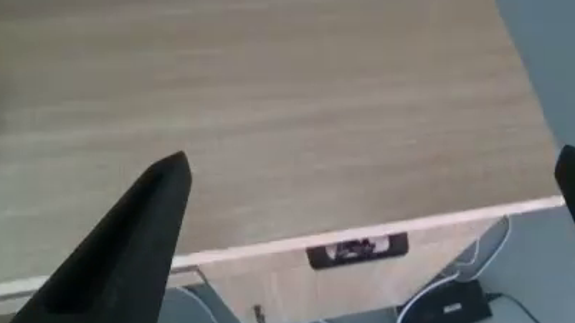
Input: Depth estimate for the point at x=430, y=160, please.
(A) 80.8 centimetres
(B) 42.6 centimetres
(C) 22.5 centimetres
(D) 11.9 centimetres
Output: (B)
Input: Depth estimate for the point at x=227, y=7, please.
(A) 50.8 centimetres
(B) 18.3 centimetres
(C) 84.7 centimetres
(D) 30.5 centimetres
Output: (A)
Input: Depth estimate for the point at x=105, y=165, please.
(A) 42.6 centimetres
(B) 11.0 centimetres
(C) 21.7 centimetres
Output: (A)
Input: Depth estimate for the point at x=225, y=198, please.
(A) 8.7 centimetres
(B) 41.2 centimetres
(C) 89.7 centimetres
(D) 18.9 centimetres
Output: (B)
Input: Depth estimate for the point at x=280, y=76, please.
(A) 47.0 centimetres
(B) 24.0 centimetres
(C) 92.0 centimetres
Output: (A)
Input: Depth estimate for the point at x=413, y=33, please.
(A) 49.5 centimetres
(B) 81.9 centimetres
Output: (A)
